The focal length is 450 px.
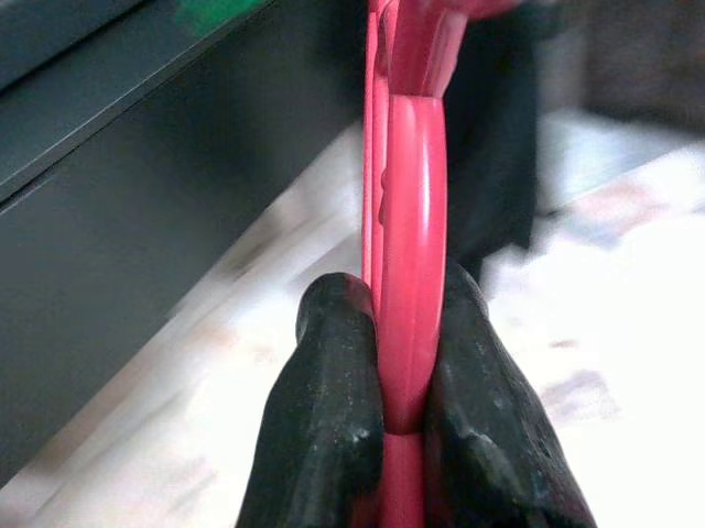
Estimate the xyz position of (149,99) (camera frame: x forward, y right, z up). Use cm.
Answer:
(57.4, -26.5, 20.5)

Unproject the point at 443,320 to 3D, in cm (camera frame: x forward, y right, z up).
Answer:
(6.8, 1.3, -0.9)

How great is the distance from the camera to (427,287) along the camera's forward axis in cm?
6.1

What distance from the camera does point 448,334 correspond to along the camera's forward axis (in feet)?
0.215

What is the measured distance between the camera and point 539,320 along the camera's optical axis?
0.932 m

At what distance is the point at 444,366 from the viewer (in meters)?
0.061

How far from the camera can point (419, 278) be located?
6.1 cm

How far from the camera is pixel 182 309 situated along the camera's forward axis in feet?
3.376

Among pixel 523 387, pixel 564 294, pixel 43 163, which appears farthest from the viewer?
pixel 564 294

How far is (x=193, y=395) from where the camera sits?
2.993 feet

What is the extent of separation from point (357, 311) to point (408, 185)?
0.023 metres

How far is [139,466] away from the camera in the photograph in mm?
852

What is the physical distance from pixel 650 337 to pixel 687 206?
0.377m

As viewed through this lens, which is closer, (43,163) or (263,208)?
(43,163)

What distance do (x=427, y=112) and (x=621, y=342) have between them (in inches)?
39.13

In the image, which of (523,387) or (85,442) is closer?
(523,387)

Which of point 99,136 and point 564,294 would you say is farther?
point 564,294

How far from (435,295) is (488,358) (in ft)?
0.037

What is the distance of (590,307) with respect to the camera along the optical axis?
937 millimetres

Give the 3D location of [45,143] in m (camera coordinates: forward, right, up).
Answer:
(0.509, -0.353, 0.132)

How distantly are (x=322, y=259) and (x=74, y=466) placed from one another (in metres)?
0.646

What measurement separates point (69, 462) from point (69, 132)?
68.6 centimetres

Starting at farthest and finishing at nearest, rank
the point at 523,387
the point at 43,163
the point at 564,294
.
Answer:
the point at 564,294
the point at 43,163
the point at 523,387
